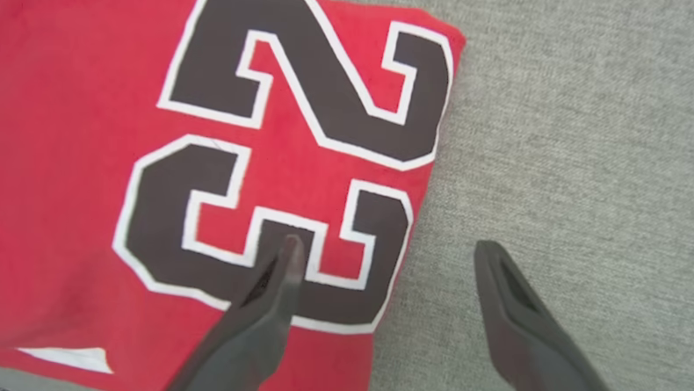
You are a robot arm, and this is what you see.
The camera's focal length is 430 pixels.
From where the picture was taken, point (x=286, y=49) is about 12.0 centimeters away.
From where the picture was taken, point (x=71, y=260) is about 13.0 centimeters away.
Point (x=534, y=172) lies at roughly 13.4 centimeters from the camera.
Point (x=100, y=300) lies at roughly 13.5 centimeters from the camera.
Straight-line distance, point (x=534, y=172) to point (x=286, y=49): 8.4 centimeters.
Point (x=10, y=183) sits 13.6 centimeters from the camera.
